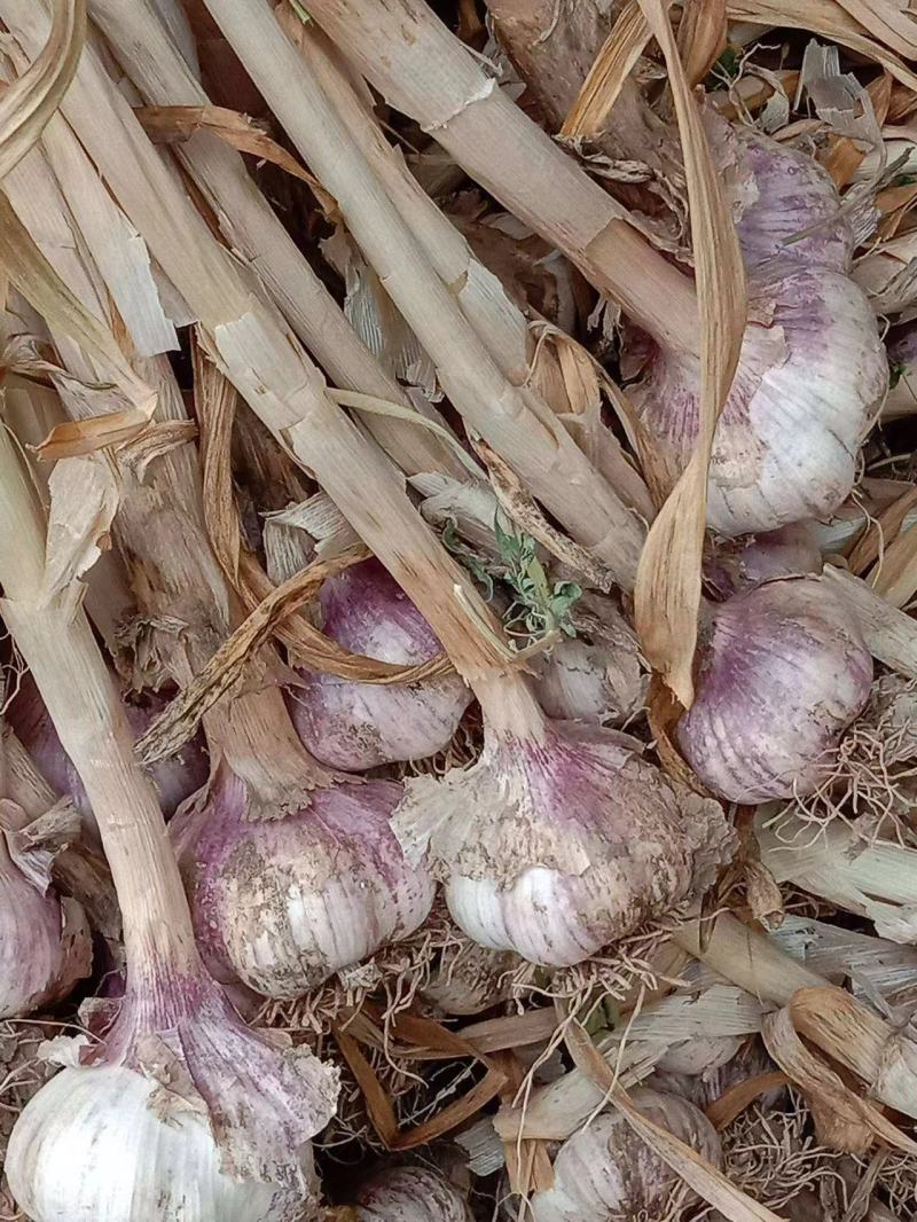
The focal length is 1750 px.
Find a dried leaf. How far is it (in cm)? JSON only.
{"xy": [227, 133], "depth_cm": 33.4}
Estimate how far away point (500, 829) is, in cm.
34.4
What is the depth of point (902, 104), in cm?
40.0
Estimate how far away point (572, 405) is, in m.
0.357
